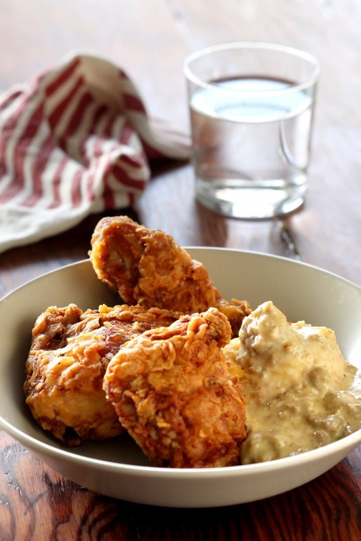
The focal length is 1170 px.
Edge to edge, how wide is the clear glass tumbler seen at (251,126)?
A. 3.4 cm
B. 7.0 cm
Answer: B
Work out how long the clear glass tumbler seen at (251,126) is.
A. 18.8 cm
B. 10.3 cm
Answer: B
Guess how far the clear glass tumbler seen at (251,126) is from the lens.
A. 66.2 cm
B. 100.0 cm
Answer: A
